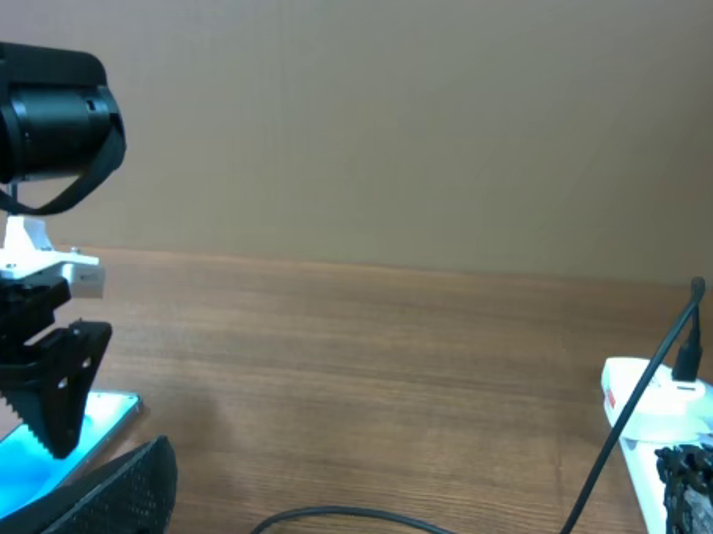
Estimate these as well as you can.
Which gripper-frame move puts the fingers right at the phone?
0.26 metres to the left, 0.17 metres down, 0.17 metres forward
